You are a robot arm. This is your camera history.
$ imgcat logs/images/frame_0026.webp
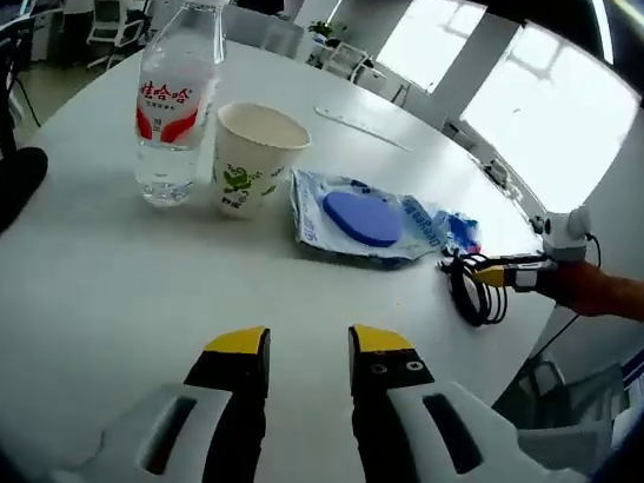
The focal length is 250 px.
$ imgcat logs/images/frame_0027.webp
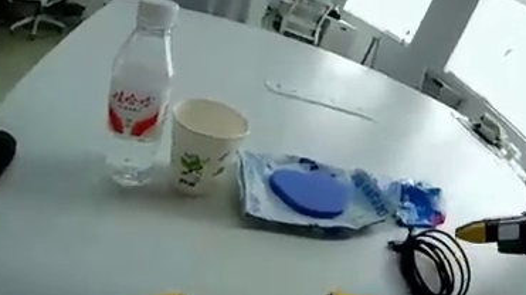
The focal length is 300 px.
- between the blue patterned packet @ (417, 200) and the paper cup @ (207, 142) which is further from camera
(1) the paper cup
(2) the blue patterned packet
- (2) the blue patterned packet
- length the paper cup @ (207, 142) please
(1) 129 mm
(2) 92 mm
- (2) 92 mm
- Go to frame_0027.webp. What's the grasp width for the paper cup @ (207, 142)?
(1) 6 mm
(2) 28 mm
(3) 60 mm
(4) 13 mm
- (3) 60 mm
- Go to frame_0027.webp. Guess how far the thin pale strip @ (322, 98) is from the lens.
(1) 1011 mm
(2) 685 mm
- (2) 685 mm
